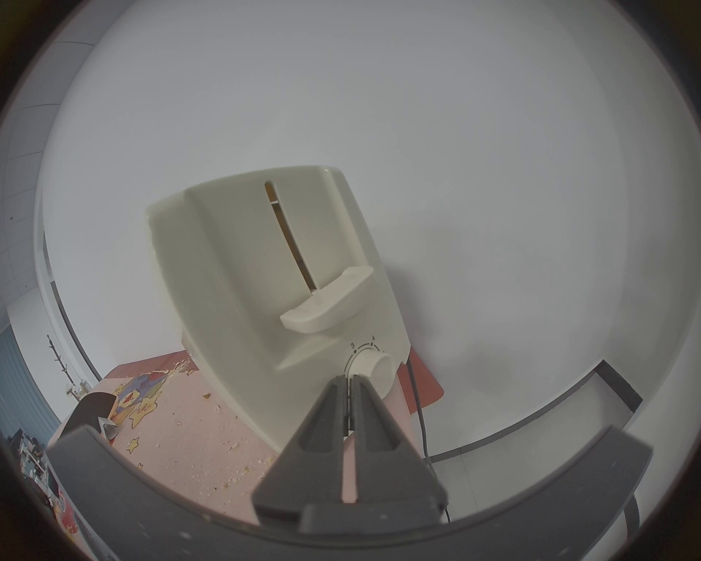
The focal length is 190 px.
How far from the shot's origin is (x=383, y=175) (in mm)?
231

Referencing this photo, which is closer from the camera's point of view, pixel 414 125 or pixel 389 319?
pixel 389 319

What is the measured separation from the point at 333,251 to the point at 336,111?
0.231m

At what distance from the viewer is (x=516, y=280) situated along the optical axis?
0.879ft

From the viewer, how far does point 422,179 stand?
0.753 feet

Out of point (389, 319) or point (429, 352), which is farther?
point (429, 352)

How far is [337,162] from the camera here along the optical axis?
22.6 cm

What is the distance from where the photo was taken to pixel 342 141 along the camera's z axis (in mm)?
216

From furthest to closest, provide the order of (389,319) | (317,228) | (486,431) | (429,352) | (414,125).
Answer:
(486,431), (429,352), (414,125), (389,319), (317,228)

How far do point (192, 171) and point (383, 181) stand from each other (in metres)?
0.309

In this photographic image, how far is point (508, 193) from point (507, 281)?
0.480 ft

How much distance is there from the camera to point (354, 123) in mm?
207

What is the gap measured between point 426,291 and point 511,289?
16.4cm

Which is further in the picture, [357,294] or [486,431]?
[486,431]

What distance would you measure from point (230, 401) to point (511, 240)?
0.375m

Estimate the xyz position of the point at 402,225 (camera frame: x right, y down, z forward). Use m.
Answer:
(0.073, -0.077, 0.256)

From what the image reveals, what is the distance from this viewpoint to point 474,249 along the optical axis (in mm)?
258

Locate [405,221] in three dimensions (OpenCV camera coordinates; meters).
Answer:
(0.077, -0.082, 0.254)

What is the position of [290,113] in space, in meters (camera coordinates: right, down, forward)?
(-0.083, -0.232, 0.202)

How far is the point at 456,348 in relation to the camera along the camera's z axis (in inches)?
12.69

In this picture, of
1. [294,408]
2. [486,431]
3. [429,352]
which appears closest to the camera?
[294,408]

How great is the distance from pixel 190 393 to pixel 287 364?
0.860 ft

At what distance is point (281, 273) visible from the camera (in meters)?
0.082
